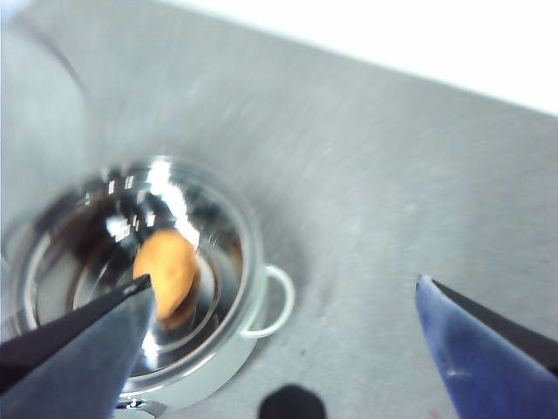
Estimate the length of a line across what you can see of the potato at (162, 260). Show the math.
Real span ≈ 8.2 cm
Opposite edges: (149, 236), (184, 299)
Apparent span = √((184 - 149)² + (299 - 236)²) = 72 px
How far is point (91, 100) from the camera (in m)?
0.676
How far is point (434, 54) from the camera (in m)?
0.676
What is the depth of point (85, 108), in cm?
66.7
